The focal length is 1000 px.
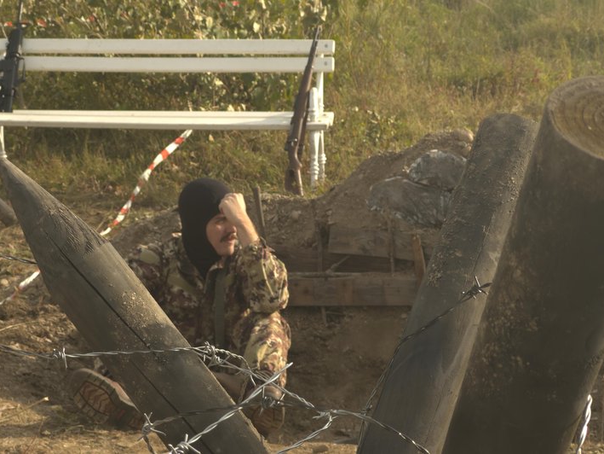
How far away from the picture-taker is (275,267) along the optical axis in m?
4.63

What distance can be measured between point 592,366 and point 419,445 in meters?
0.48

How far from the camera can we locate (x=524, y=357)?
7.56 ft

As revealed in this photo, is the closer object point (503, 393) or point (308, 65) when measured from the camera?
point (503, 393)

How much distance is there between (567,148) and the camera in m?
2.10

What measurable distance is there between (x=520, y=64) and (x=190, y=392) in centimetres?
812

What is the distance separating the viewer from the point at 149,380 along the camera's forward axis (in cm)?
248

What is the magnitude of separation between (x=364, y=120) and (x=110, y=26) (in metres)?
2.48

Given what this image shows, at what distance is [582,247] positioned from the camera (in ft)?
7.02

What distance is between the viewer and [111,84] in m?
9.21

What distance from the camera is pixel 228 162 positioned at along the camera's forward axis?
832 cm

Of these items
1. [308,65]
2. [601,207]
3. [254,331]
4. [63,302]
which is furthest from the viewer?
[308,65]

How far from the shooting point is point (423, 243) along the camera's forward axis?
5.42 meters

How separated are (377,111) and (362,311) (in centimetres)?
400

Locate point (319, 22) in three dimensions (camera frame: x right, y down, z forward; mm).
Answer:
(165, -1880, 9212)

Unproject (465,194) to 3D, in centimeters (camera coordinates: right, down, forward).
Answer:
(50, -10, 307)

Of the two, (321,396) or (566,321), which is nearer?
(566,321)

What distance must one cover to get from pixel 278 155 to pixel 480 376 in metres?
6.06

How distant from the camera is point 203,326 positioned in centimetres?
492

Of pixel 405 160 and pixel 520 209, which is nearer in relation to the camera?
pixel 520 209

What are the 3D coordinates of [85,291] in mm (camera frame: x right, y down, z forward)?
(-528, 157, 2439)

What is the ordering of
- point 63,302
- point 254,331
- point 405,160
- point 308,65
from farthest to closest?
point 308,65, point 405,160, point 254,331, point 63,302

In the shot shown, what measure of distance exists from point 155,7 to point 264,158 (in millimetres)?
1962
